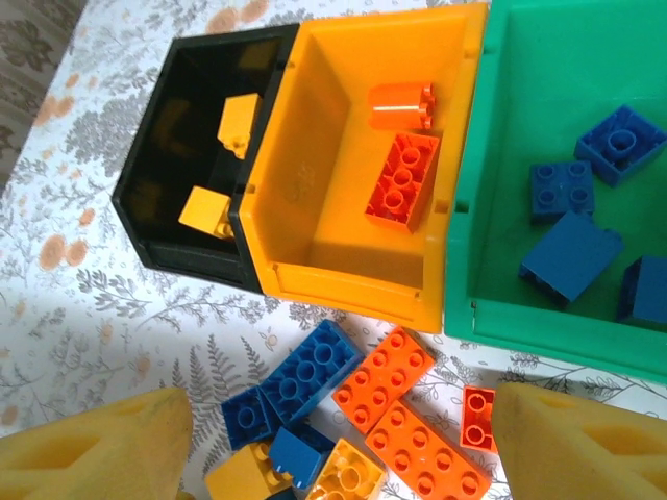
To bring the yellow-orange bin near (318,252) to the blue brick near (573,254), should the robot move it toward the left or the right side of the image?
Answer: right
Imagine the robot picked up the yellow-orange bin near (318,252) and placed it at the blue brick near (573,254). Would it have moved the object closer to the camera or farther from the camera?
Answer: closer
